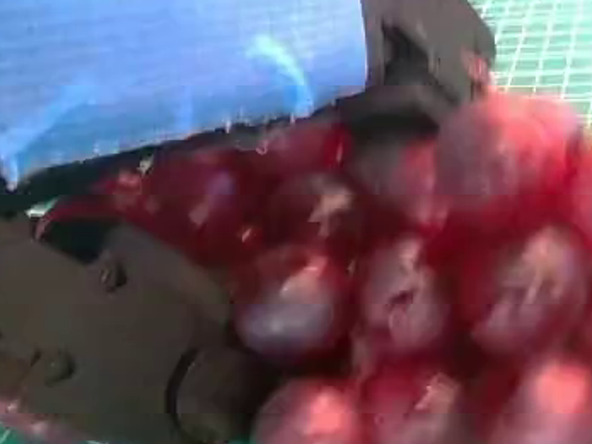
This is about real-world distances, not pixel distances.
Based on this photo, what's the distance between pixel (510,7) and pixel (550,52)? The distance is about 4.9 centimetres.
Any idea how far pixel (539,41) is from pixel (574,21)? About 2.1 centimetres, straight-line.
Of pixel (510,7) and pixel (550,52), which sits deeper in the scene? Pixel (510,7) is further.
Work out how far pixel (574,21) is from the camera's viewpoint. The camera is 26.9 centimetres from pixel (574,21).
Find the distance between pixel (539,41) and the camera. Approximately 26.3 centimetres.
